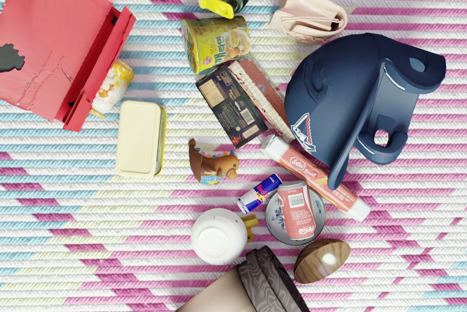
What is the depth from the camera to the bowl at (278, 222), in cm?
75.6
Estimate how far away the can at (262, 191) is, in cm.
75.8
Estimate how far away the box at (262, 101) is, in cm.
74.3
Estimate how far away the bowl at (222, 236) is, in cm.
73.2
